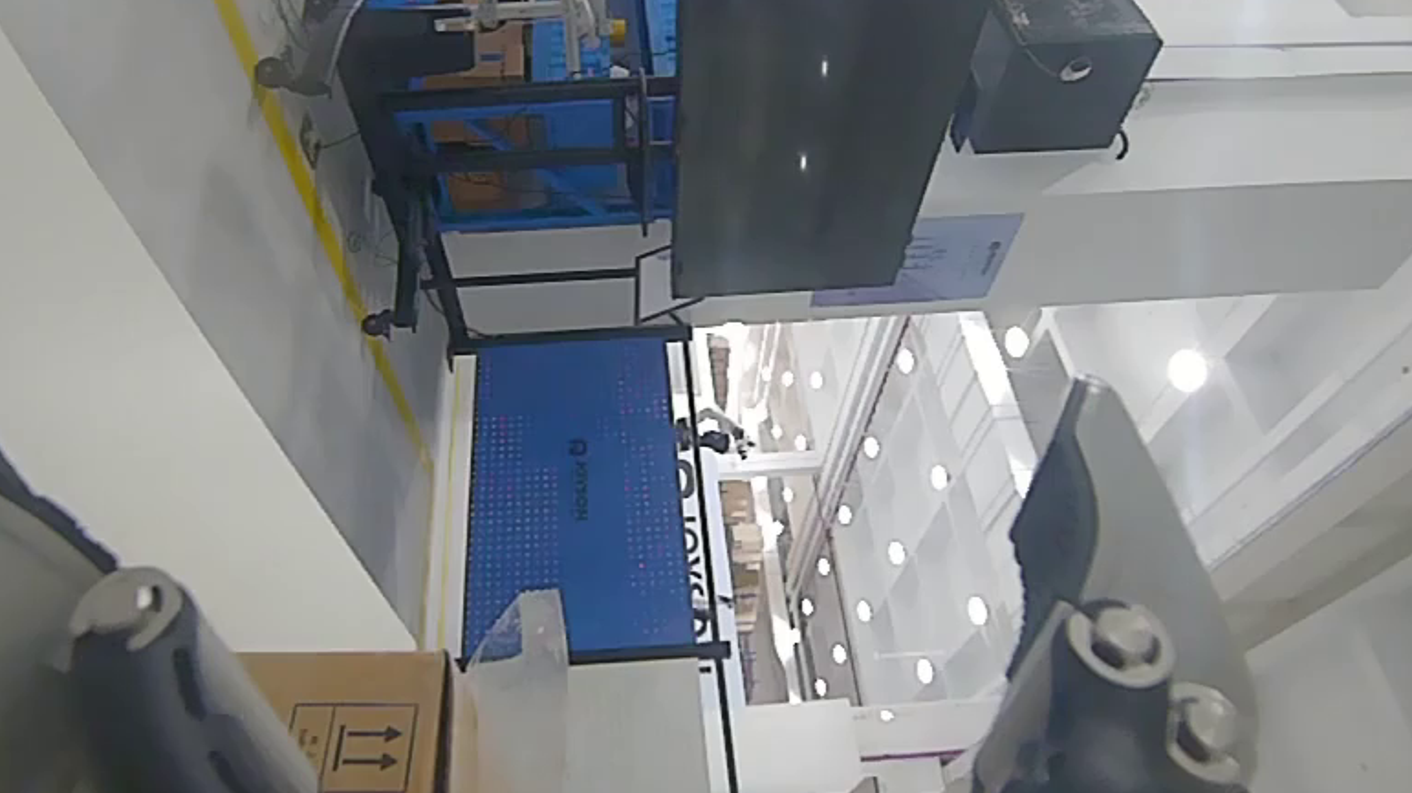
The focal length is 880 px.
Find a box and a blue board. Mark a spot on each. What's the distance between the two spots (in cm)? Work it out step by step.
Box: pixel (369, 720), depth ≈ 31.1 cm
Blue board: pixel (572, 444), depth ≈ 376.3 cm
Difference in the image plane ≈ 32.7 cm
Depth difference = 376.3 − 31.1 = 345.2 cm
Distance = √(difference in the image plane² + depth difference²) = √(32.7² + 345.2²) = 346.7 cm
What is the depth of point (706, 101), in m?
2.41
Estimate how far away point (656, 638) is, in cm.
329.4
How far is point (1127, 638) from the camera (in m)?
0.08
